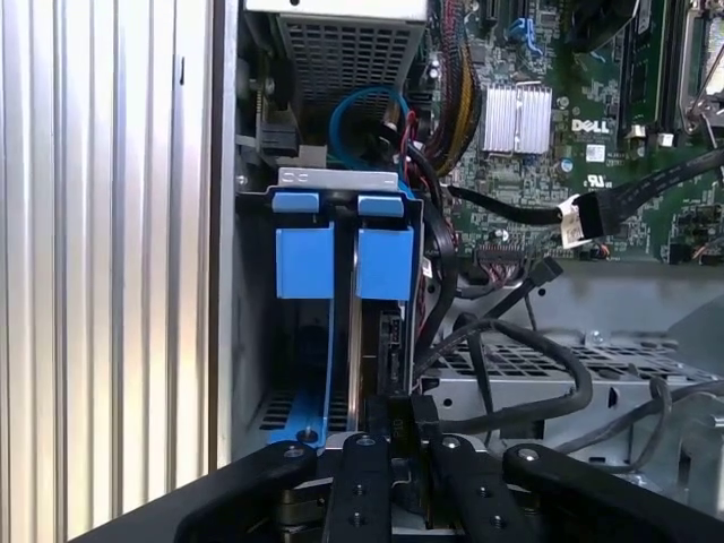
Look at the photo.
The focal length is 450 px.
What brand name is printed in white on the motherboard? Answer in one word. Dell
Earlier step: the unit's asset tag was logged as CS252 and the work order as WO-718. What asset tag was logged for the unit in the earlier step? The asset tag was logged as CS252.
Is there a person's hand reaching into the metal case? No, there is no person's hand in view.
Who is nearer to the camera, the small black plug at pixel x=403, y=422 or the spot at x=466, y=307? small black plug at pixel x=403, y=422
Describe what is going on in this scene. A dark gripper reaches into an open computer case from the bottom of the view. Inside are a drive bay with bright blue parts, a motherboard and a number of loose cables. A ridged, pale metallic surface runs along the left side.
